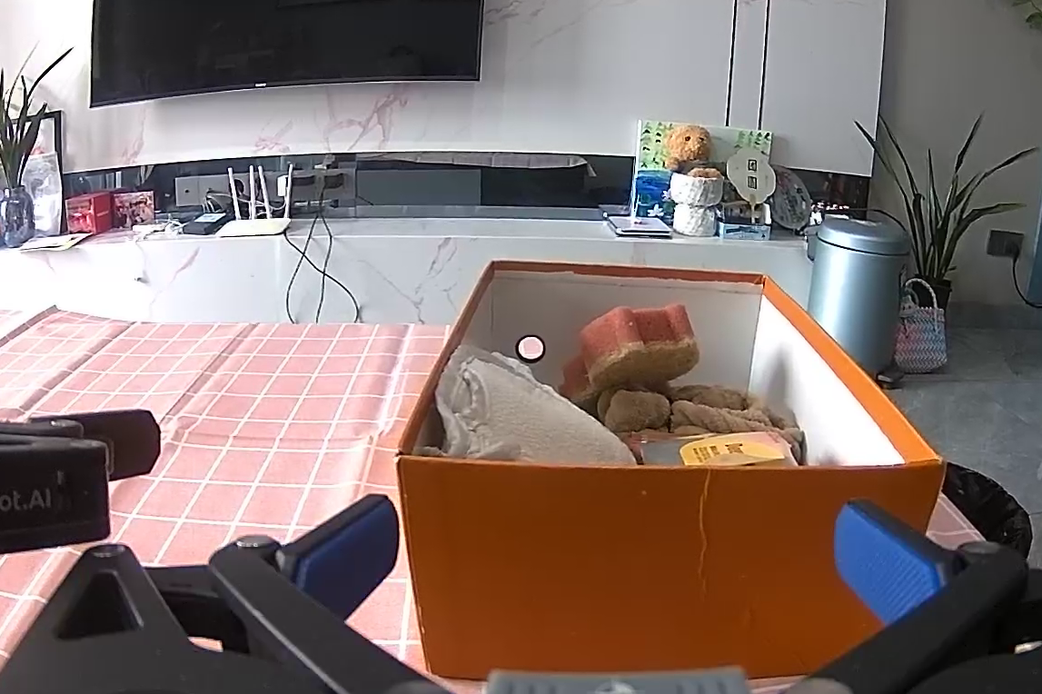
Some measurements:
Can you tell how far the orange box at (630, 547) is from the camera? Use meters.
The estimated depth of the orange box at (630, 547) from the camera is 0.24 m.
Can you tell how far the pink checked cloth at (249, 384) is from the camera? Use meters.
The estimated depth of the pink checked cloth at (249, 384) from the camera is 0.52 m.
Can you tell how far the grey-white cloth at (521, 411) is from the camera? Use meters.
The estimated depth of the grey-white cloth at (521, 411) from the camera is 0.32 m.
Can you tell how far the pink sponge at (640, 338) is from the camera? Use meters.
The estimated depth of the pink sponge at (640, 338) from the camera is 0.40 m.
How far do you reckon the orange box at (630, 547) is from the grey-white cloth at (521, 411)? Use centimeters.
Straight-line distance, the orange box at (630, 547) to the grey-white cloth at (521, 411): 11 cm.
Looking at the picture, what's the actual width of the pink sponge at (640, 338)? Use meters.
The real-world width of the pink sponge at (640, 338) is close to 0.08 m.
